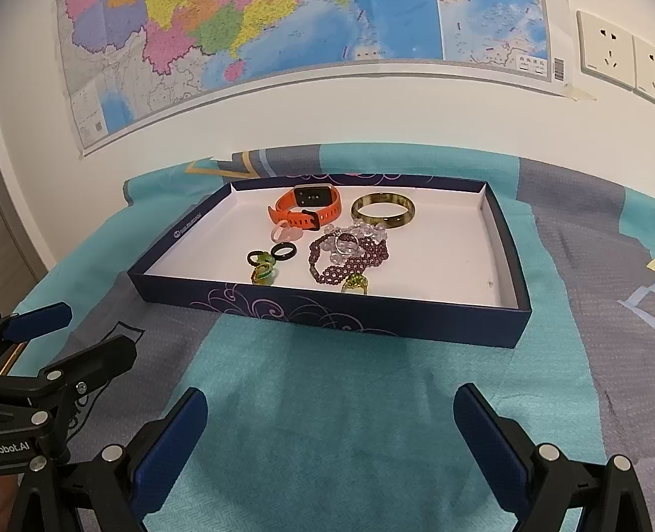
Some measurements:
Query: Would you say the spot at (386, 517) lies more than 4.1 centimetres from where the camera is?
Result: Yes
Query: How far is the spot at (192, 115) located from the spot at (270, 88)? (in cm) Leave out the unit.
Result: 15.0
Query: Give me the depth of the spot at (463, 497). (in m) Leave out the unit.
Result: 0.093
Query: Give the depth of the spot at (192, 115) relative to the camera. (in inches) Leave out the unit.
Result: 16.5
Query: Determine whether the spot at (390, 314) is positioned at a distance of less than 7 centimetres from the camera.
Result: No
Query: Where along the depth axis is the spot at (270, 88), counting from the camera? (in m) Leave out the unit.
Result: 0.366
